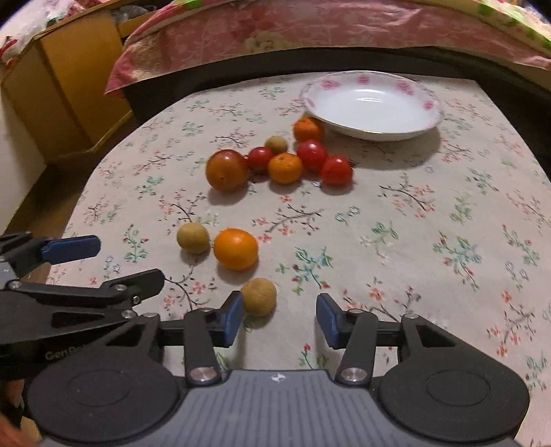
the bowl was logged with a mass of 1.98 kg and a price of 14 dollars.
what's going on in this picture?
a black gripper reaches over a floral-patterned surface with a scatter of small red, orange and tan round items and an empty white bowl toward the back.
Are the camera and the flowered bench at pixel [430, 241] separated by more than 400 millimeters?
No
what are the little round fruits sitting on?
a white flower-print surface
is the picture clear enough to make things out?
yes, it's bright and mostly sharp.
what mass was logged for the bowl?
1.98 kg
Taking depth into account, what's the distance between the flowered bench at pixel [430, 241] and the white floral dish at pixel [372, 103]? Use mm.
That's roughly 220 millimeters.
